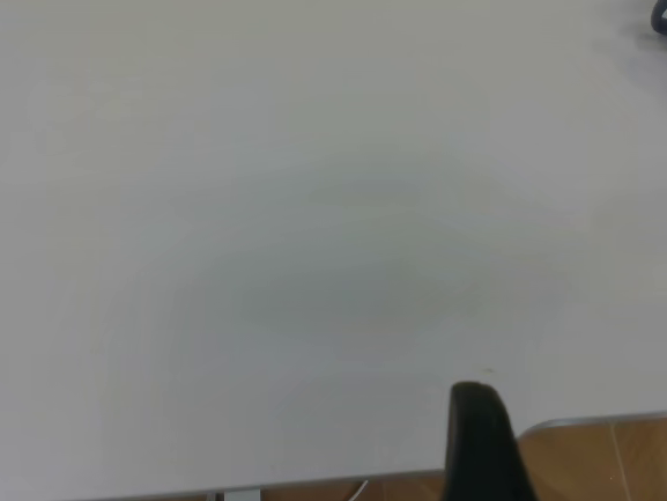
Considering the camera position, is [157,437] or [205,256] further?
[205,256]

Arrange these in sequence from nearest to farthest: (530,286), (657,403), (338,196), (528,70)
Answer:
(657,403)
(530,286)
(338,196)
(528,70)

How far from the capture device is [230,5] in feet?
2.050

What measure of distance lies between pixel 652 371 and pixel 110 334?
0.363 meters

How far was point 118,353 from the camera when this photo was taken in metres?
0.485

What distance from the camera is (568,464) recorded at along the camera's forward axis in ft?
4.260

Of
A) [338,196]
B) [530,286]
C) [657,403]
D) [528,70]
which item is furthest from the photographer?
[528,70]

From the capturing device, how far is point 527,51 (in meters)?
0.584

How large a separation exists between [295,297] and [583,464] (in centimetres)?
100.5

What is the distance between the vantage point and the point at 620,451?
130.5cm

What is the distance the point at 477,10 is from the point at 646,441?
1.011 metres

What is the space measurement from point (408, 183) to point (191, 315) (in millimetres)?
187

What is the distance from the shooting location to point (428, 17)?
607 millimetres

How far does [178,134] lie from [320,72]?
0.126m

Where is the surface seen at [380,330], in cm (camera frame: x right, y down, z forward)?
(3.2, 5.5, 48.2)

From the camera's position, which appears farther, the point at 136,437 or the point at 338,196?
the point at 338,196

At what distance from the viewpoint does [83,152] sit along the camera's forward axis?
1.846 feet

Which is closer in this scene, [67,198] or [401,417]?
[401,417]

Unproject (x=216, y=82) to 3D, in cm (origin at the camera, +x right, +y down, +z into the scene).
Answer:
(-9.5, -13.7, 58.7)

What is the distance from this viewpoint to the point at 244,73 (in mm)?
590

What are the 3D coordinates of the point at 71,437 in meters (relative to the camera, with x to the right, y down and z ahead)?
(-0.168, 0.121, 0.460)

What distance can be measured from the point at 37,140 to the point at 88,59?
86 mm

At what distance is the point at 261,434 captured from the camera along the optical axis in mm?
454
